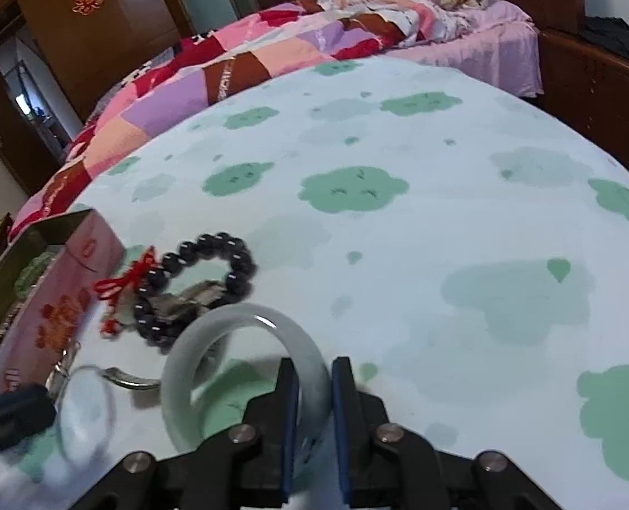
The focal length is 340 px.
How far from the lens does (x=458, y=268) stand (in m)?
0.145

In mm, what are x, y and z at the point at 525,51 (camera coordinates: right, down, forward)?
(768, -769, 912)

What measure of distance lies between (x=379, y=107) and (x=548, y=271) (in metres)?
0.211

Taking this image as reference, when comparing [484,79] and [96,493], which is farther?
[484,79]

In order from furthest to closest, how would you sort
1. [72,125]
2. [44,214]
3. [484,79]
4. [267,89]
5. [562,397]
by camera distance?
[72,125], [484,79], [44,214], [267,89], [562,397]

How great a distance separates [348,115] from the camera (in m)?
0.285

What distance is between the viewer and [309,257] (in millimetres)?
184

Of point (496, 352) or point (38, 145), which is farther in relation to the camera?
point (38, 145)

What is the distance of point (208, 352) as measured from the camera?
0.159 meters

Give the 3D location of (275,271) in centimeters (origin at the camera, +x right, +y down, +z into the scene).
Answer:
(-2.1, 0.9, 18.6)

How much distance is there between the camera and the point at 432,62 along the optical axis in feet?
2.868

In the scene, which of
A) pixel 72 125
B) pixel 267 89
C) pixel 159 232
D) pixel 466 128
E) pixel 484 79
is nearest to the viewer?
pixel 466 128

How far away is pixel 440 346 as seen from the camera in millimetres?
123

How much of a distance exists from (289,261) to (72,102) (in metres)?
3.494

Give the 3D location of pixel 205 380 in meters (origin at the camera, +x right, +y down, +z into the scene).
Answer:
(-0.052, 0.059, 0.149)

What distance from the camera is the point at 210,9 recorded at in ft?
9.815

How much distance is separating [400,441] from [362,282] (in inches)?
3.70

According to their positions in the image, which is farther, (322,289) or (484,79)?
(484,79)

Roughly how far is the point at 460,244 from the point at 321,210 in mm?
88

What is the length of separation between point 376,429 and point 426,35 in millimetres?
1179

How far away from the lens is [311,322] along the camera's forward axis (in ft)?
0.507

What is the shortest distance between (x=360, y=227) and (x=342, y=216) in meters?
0.016

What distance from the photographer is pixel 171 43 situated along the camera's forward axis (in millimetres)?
2526
